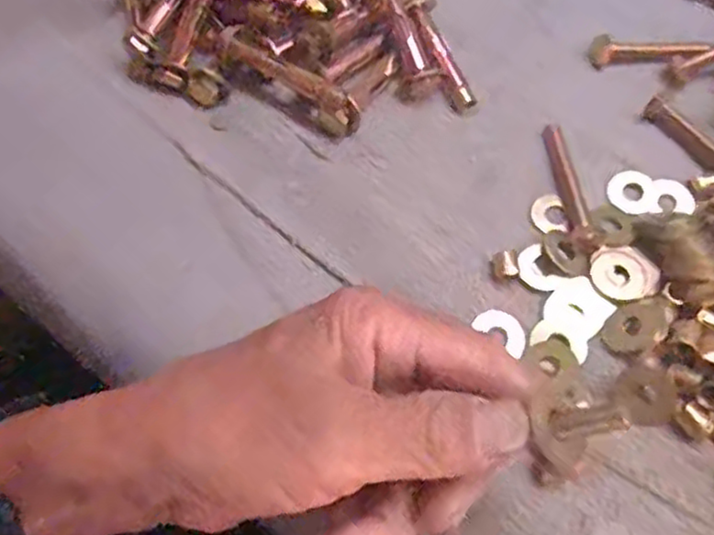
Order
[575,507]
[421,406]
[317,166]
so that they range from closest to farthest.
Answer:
1. [421,406]
2. [575,507]
3. [317,166]

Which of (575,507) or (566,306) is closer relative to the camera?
(575,507)

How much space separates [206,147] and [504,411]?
17.0 centimetres

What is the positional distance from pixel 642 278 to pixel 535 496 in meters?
0.094

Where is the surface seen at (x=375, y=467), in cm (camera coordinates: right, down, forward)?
(0.5, 5.1, 18.4)

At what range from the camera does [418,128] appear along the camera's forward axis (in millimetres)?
311

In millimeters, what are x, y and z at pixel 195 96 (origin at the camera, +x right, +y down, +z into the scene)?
(-71, -76, 304)

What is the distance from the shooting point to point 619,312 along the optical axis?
269 millimetres

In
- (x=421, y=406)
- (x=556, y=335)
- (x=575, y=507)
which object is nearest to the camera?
(x=421, y=406)

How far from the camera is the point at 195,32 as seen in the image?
11.89 inches

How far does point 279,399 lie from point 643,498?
5.31 inches

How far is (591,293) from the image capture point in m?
0.273

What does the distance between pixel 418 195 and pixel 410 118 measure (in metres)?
0.039

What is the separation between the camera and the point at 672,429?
0.810 ft

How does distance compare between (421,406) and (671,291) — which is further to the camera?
(671,291)

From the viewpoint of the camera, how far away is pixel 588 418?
9.81 inches

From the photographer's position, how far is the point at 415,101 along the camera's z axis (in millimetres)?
313

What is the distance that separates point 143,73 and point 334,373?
0.183 m

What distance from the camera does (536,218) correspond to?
0.956 feet

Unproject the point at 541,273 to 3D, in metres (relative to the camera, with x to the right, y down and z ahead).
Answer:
(0.073, 0.002, 0.277)

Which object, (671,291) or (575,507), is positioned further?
(671,291)

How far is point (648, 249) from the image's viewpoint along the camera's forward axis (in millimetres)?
281
